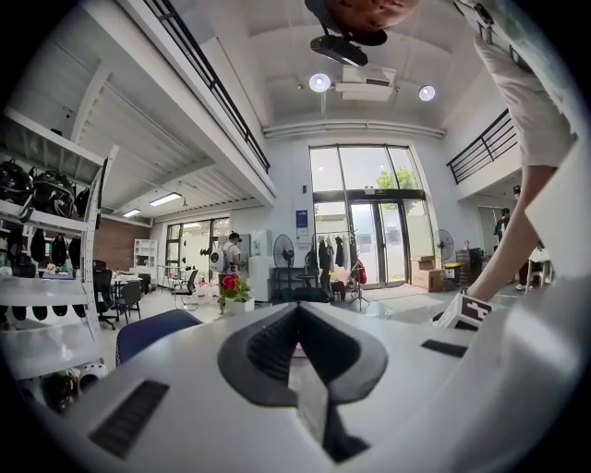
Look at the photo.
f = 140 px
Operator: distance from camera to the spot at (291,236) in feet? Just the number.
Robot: 11.2
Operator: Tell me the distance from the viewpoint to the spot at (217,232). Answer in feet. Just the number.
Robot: 13.1
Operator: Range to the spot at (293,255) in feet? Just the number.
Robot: 8.6
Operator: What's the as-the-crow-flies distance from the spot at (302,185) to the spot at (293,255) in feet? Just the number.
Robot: 6.4
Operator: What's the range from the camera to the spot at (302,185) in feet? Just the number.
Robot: 11.7
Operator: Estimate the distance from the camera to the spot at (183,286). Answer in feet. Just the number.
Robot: 9.5
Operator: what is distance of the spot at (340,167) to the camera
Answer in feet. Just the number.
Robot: 12.1
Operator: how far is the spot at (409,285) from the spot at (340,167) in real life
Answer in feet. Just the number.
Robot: 12.1
